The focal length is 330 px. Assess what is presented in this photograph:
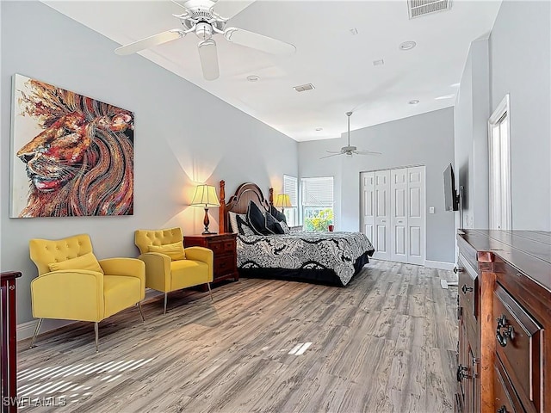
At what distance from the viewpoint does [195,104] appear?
16.5 ft

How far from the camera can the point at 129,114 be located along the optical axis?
12.6 ft

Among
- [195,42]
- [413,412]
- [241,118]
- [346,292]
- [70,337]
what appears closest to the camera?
[413,412]

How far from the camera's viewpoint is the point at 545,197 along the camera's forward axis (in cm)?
210

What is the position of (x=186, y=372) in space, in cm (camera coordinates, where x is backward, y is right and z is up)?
(-230, -62, -115)

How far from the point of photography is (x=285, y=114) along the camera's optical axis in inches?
255

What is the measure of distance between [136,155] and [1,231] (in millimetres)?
1608

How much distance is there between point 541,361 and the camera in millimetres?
562

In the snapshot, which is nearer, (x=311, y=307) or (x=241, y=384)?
(x=241, y=384)

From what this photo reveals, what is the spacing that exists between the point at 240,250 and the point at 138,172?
2126mm

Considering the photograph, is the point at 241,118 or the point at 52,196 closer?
the point at 52,196

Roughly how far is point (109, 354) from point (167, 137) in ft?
9.26

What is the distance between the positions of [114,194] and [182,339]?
1795mm

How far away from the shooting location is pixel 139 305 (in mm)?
3381

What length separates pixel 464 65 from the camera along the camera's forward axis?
4.27 metres

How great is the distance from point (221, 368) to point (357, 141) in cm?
640

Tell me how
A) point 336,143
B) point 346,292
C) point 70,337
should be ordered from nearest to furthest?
point 70,337 → point 346,292 → point 336,143

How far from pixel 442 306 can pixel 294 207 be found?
4909mm

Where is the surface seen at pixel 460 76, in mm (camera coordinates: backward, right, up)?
(-4625, 2576, 1819)

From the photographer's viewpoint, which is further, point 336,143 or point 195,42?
point 336,143

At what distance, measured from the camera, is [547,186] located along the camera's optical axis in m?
2.07

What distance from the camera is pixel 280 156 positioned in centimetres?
784

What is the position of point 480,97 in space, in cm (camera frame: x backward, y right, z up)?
(-372, 230, 122)
